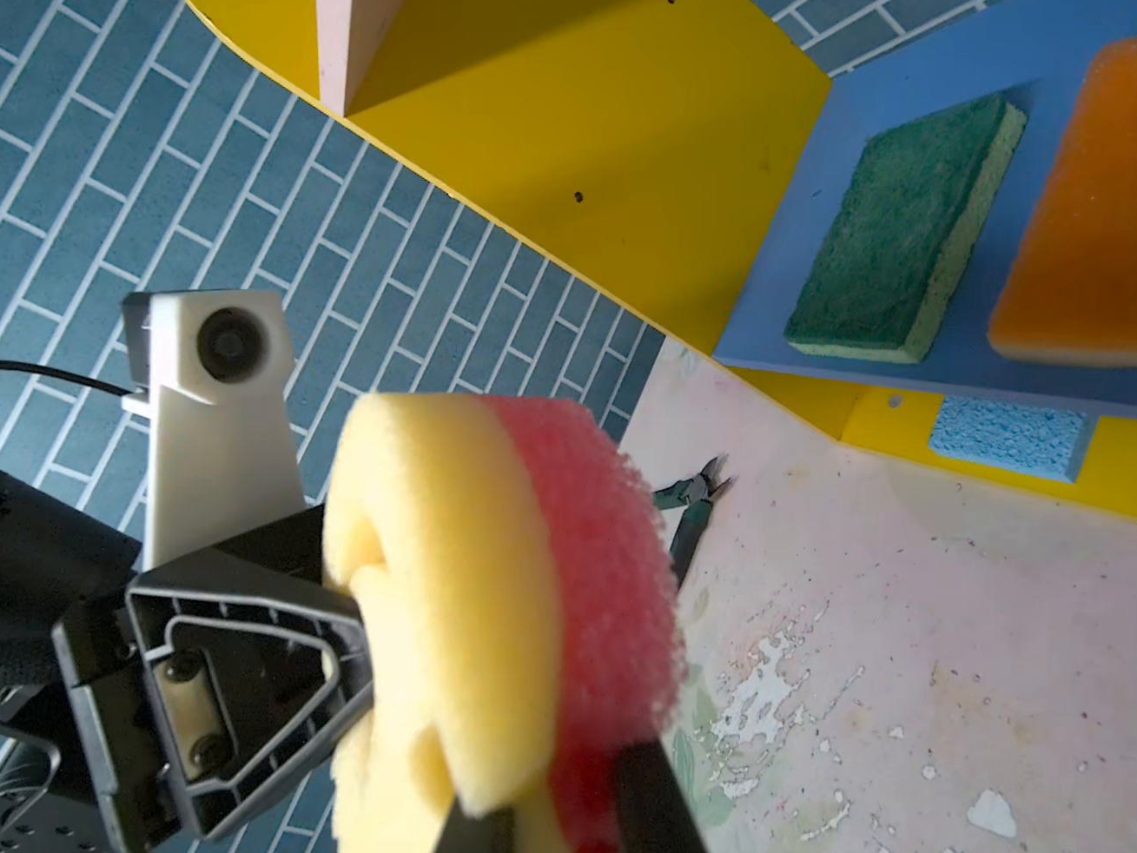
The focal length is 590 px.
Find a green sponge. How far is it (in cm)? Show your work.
Location: (903, 234)
Endpoints: (847, 358), (960, 104)
Size in the image = sqrt((960 - 847)**2 + (358 - 104)**2) = 278 px
Actual size ~ 12.3 cm
Distance from the camera = focal length * actual size / size in the image = 590 * 12.3 / 278 = 26.1 cm
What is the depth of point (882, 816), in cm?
32.6
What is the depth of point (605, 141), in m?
0.354
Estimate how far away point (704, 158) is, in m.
0.379
